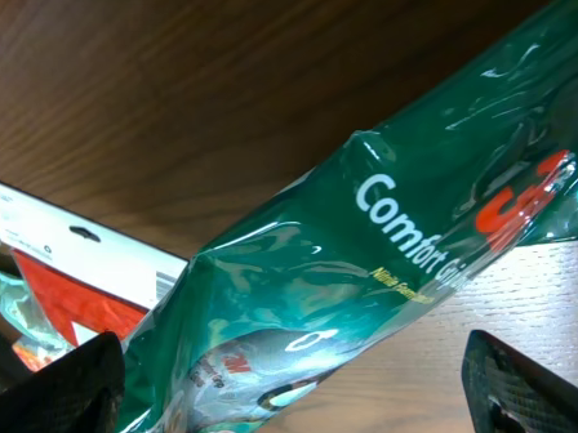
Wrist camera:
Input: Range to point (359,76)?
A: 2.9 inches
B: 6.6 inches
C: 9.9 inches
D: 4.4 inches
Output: B: 6.6 inches
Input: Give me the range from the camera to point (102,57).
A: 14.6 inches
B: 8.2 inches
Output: B: 8.2 inches
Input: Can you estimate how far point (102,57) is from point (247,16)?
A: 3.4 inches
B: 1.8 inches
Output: A: 3.4 inches
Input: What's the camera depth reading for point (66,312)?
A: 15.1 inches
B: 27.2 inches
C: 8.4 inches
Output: A: 15.1 inches
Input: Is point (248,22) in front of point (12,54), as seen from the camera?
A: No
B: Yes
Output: B: Yes
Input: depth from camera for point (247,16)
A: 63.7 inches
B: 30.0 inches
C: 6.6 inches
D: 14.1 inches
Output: C: 6.6 inches
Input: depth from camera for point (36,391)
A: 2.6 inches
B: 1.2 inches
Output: A: 2.6 inches
